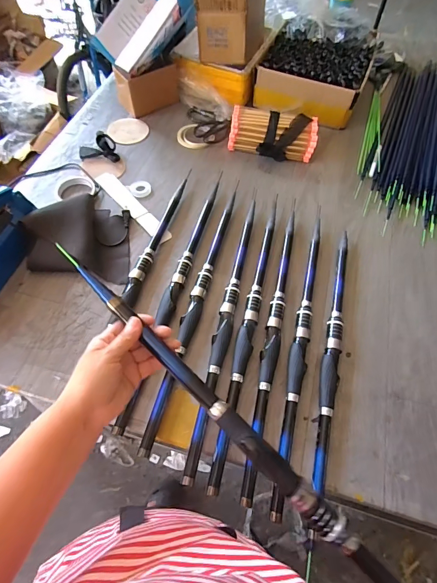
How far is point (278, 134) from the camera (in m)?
0.818
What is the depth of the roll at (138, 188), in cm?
80.9
